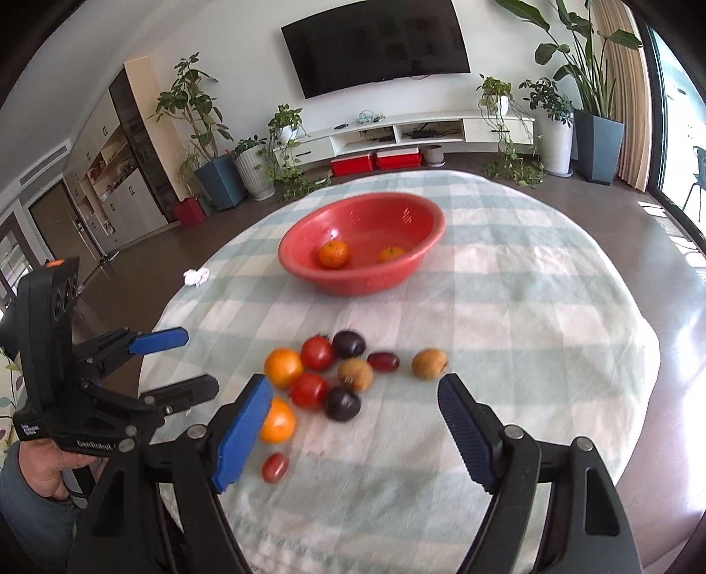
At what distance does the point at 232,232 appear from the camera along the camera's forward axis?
1.911 metres

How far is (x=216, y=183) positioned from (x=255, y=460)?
8.570 feet

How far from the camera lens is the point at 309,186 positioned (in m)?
1.967

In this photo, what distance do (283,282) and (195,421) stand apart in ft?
0.693

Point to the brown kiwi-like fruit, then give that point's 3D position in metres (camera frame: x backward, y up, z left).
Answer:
[429,364], at (-0.196, -0.044, -0.057)

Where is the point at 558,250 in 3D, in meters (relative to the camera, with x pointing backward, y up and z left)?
(-0.269, 0.072, -0.262)

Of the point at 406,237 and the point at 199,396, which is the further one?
the point at 406,237

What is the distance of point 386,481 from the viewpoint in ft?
0.515

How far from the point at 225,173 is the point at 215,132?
0.485 meters

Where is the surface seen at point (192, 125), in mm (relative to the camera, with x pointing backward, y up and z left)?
(-1831, 1761, 1580)

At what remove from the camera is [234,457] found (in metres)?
0.070

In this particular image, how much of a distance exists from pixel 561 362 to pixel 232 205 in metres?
2.727

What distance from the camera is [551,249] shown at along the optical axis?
0.273 m

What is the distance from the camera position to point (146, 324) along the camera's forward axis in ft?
4.540

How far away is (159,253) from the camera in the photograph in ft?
7.365

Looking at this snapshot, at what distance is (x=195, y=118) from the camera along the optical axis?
1.844 meters

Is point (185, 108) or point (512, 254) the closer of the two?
point (512, 254)

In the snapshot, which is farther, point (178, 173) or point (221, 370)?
point (178, 173)
